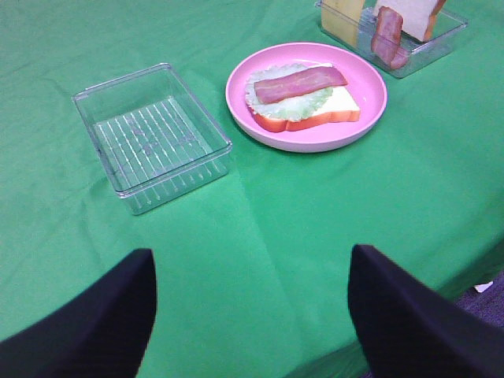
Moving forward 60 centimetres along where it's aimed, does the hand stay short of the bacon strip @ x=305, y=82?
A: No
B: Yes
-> A
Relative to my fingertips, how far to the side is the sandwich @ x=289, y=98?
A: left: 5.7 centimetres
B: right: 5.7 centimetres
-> B
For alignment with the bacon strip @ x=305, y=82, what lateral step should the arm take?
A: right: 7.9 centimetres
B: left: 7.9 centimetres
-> A
